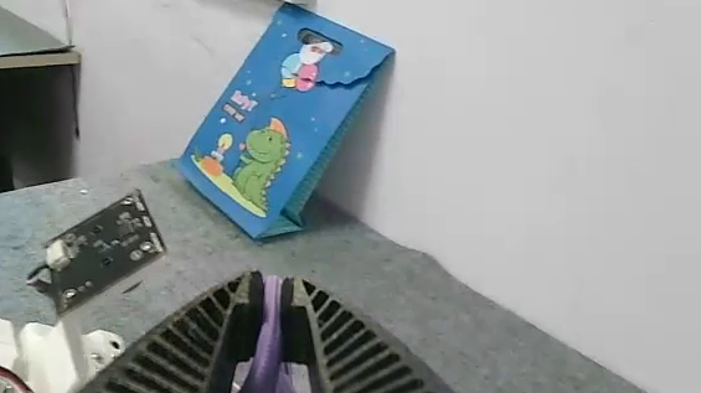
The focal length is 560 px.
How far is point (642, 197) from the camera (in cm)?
48.7
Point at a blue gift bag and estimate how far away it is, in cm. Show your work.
Position in the image: (258, 154)
Opposite edges: (228, 215), (329, 21)
Size in pixels = sqrt((329 - 228)**2 + (215 - 21)**2) = 219 px
Physical size ~ 29.1 cm
Distance from the camera = focal length * physical size / size in pixels = 560 * 29.1 / 219 = 74.4 cm
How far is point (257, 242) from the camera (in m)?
0.640
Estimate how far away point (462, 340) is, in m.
0.533
